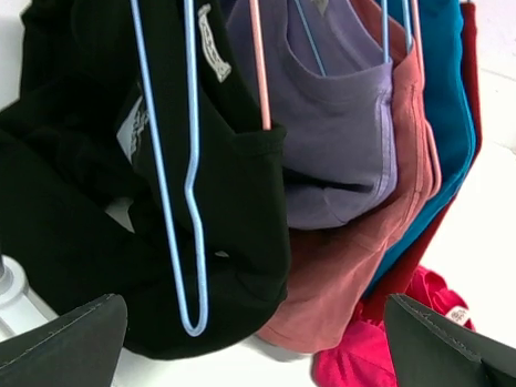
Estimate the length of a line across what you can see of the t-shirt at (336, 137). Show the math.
Physical span: about 18.1 cm
Edges: (322, 13), (346, 223)
Span in pixels = sqrt((346 - 322)^2 + (223 - 13)^2) = 211 px
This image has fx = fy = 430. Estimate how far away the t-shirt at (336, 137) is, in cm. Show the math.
Depth = focal length * physical span / span in pixels = 430 * 18.1 / 211 = 36.9 cm
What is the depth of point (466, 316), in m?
0.57
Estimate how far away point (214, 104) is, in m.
0.28
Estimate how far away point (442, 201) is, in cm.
36.8
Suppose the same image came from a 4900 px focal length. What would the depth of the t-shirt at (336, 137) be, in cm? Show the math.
Depth = focal length * physical span / span in pixels = 4900 * 18.1 / 211 = 420.3 cm
